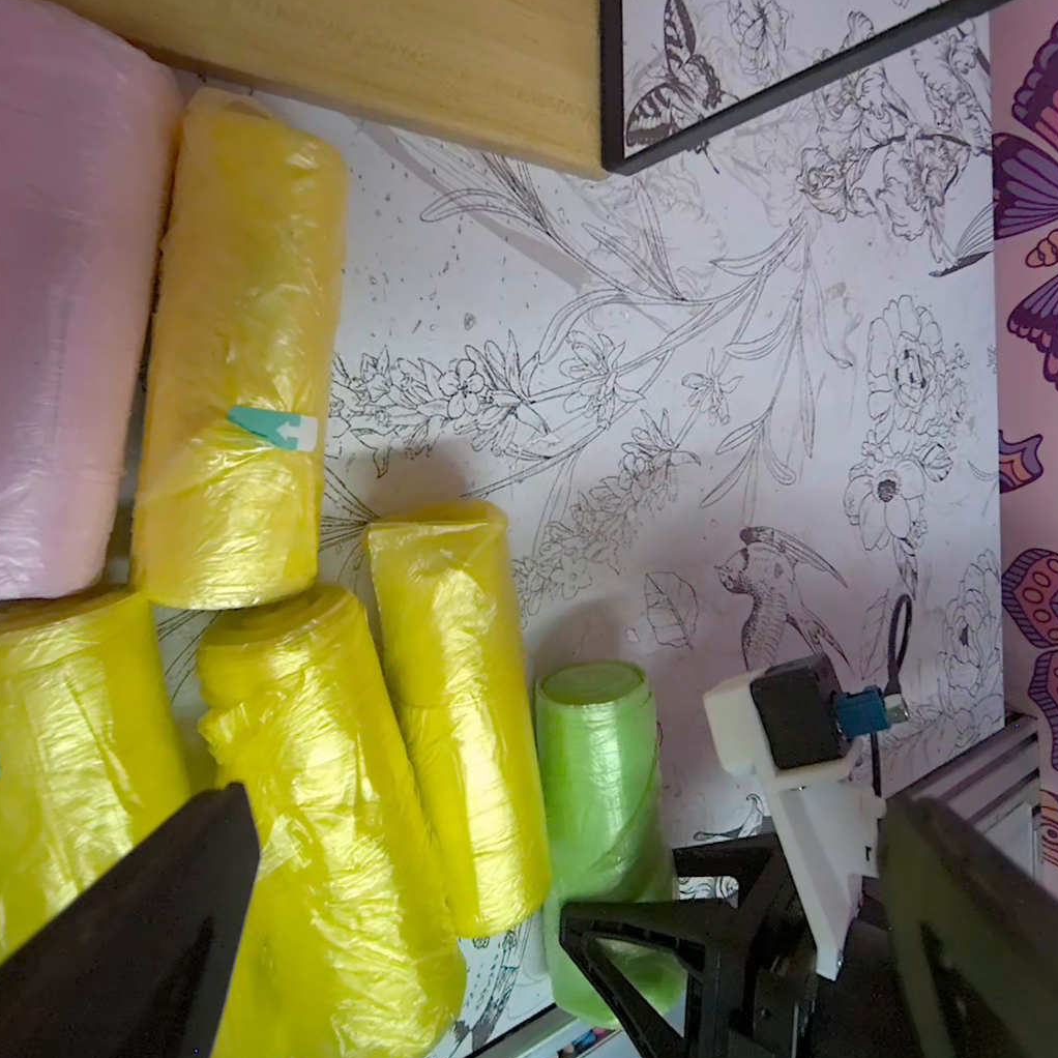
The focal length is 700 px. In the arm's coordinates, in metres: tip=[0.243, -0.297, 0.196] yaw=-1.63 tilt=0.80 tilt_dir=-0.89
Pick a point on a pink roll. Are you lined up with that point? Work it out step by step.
Pink roll: pixel (22, 246)
Going straight down, the gripper lands at: (286, 639)
Gap right in the image ~ -0.063 m
Gap up in the image ~ 0.099 m
Image right, in the arm's axes = (cos(yaw), sin(yaw)) = (cos(-1.63), sin(-1.63)) = (-0.059, -0.998)
Image up, in the arm's axes = (-sin(yaw), cos(yaw)) = (0.998, -0.059)
Move = gap right * image right + gap up * image up = -0.063 * (-0.059, -0.998) + 0.099 * (0.998, -0.059) = (0.103, 0.057) m
Target = tip + move = (0.243, -0.297) + (0.103, 0.057) = (0.346, -0.240) m
Distance to move = sqrt(0.103**2 + 0.057**2) = 0.118 m
Lined up (within 0.02 m)? 0.118 >= 0.02, so no
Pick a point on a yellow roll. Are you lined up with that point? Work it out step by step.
Yellow roll: pixel (250, 281)
Going straight down, the gripper lands at: (286, 639)
Gap right in the image ~ -0.012 m
Gap up in the image ~ 0.097 m
Image right, in the arm's axes = (cos(yaw), sin(yaw)) = (cos(-1.63), sin(-1.63)) = (-0.059, -0.998)
Image up, in the arm's axes = (-sin(yaw), cos(yaw)) = (0.998, -0.059)
Move = gap right * image right + gap up * image up = -0.012 * (-0.059, -0.998) + 0.097 * (0.998, -0.059) = (0.098, 0.006) m
Target = tip + move = (0.243, -0.297) + (0.098, 0.006) = (0.341, -0.291) m
Distance to move = sqrt(0.098**2 + 0.006**2) = 0.098 m
Lined up (within 0.02 m)? 0.098 >= 0.02, so no
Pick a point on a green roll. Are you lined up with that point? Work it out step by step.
Green roll: pixel (595, 699)
Going straight down, the gripper lands at: (286, 639)
Gap right in the image ~ 0.122 m
Gap up in the image ~ -0.041 m
Image right, in the arm's axes = (cos(yaw), sin(yaw)) = (cos(-1.63), sin(-1.63)) = (-0.059, -0.998)
Image up, in the arm's axes = (-sin(yaw), cos(yaw)) = (0.998, -0.059)
Move = gap right * image right + gap up * image up = 0.122 * (-0.059, -0.998) + (-0.041) * (0.998, -0.059) = (-0.048, -0.119) m
Target = tip + move = (0.243, -0.297) + (-0.048, -0.119) = (0.195, -0.416) m
Distance to move = sqrt((-0.048)**2 + (-0.119)**2) = 0.128 m
Lined up (within 0.02 m)? 0.128 >= 0.02, so no
